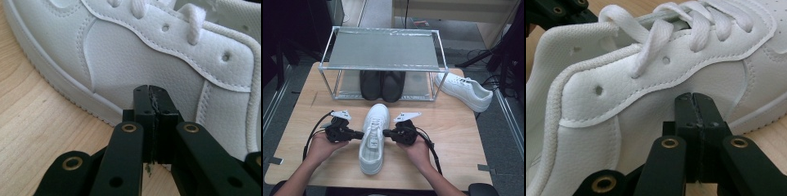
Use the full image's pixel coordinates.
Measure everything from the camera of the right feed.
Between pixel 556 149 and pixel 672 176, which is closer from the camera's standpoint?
pixel 672 176

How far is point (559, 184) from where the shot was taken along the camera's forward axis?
92 millimetres

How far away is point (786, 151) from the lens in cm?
12.7

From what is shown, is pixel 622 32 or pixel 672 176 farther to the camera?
pixel 622 32

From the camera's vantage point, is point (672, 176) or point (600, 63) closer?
point (672, 176)

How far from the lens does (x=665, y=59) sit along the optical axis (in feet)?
0.317

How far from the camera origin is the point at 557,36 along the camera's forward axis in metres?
0.102

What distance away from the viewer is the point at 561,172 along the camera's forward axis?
0.091 metres

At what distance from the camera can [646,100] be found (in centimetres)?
9.4

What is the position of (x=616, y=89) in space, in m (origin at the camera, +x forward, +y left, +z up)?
(0.090, 0.017, 0.004)

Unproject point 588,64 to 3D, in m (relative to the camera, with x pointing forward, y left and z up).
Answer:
(0.089, 0.028, 0.014)

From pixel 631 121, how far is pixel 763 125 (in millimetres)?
94

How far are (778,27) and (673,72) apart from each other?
0.208ft

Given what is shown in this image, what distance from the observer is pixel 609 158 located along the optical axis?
95mm

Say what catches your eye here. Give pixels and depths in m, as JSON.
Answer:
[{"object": "side panel", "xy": [631, 110], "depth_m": 0.093}]

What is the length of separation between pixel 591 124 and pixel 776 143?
0.388 feet

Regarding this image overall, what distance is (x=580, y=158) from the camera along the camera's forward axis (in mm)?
91

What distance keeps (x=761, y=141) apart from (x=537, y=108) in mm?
137
